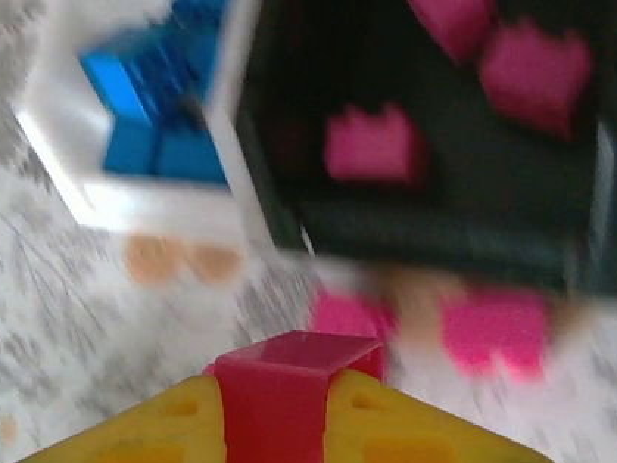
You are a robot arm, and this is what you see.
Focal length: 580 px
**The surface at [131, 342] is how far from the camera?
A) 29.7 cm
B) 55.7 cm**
A

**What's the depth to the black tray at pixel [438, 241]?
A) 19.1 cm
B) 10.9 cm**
A

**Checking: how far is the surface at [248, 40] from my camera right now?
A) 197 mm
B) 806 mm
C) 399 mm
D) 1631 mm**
A

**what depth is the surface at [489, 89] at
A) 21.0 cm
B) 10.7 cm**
A

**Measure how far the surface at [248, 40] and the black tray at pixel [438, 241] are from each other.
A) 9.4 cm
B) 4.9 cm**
A

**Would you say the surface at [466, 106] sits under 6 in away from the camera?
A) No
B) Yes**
A

